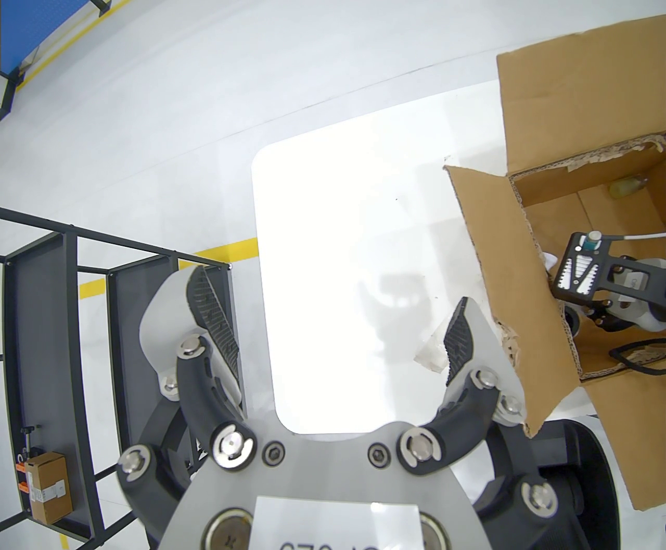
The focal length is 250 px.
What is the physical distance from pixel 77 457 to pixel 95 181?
1777 mm

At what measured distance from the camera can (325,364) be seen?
0.459m

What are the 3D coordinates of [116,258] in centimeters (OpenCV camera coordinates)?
(-127.0, -13.1, 147.9)

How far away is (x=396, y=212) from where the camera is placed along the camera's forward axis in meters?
0.457

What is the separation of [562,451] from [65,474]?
132.6 cm

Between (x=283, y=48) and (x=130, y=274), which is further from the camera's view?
(x=283, y=48)

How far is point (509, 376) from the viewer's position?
0.087 metres

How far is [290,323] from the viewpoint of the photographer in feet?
1.589

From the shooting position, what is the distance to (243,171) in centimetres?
128.1

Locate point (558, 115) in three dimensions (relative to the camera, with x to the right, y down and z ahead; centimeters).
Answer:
(24.2, -17.0, 23.5)

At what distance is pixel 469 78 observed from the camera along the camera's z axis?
1.046 m

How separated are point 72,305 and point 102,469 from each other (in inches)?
56.64

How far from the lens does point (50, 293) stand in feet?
2.023

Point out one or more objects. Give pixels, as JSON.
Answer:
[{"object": "dark rack", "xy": [42, 323]}]

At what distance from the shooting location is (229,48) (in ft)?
4.648

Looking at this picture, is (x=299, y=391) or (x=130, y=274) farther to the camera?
(x=130, y=274)

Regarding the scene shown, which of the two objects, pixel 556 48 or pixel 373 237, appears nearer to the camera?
pixel 556 48

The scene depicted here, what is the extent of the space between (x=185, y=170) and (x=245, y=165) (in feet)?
1.291
